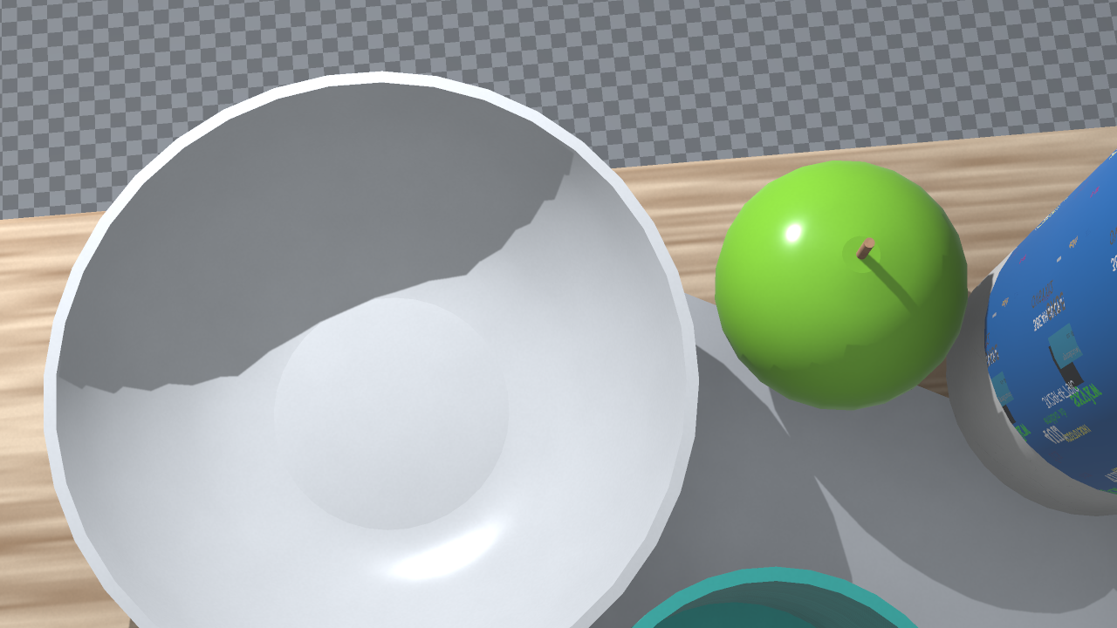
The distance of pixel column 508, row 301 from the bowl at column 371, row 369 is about 4 cm.
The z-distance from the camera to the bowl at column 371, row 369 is 43 cm.
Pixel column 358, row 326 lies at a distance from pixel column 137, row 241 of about 6 cm.
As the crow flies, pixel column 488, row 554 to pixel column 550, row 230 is 9 cm.
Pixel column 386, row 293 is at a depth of 43 cm.
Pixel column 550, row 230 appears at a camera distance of 41 cm.
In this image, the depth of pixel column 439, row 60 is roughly 142 cm.
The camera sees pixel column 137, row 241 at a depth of 40 cm.
